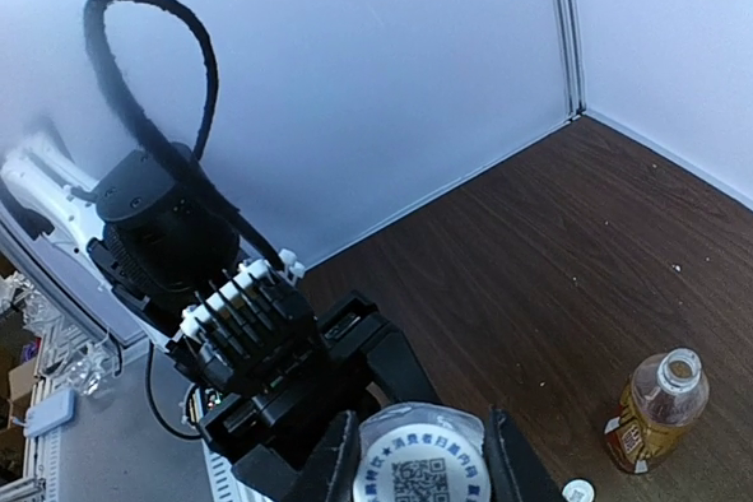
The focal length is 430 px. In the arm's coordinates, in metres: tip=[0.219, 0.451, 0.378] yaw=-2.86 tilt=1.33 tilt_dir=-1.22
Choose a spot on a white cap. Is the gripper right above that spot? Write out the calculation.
White cap: pixel (421, 465)
Spot straight below the gripper: (421, 434)
Error right in the image ≈ 0.001 m
Error up in the image ≈ -0.010 m
Image right, in the arm's axes = (cos(yaw), sin(yaw)) = (cos(-2.86), sin(-2.86)) = (-0.961, -0.278)
Image up, in the arm's axes = (-sin(yaw), cos(yaw)) = (0.278, -0.961)
Move = error right * image right + error up * image up = 0.001 * (-0.961, -0.278) + (-0.010) * (0.278, -0.961) = (-0.004, 0.009) m
New position = tip + move = (0.219, 0.451) + (-0.004, 0.009) = (0.215, 0.460) m
Distance to move = sqrt((-0.004)^2 + 0.009^2) = 0.010 m
Lined up (within 0.02 m)? 0.010 < 0.02, so yes
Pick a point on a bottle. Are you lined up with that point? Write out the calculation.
Bottle: pixel (664, 399)
Spot straight below the gripper: (421, 434)
Error right in the image ≈ 0.122 m
Error up in the image ≈ 0.071 m
Image right, in the arm's axes = (cos(yaw), sin(yaw)) = (cos(-2.86), sin(-2.86)) = (-0.961, -0.278)
Image up, in the arm's axes = (-sin(yaw), cos(yaw)) = (0.278, -0.961)
Move = error right * image right + error up * image up = 0.122 * (-0.961, -0.278) + 0.071 * (0.278, -0.961) = (-0.098, -0.102) m
New position = tip + move = (0.219, 0.451) + (-0.098, -0.102) = (0.121, 0.349) m
Distance to move = sqrt((-0.098)^2 + (-0.102)^2) = 0.141 m
Lined up (within 0.02 m)? 0.141 >= 0.02, so no
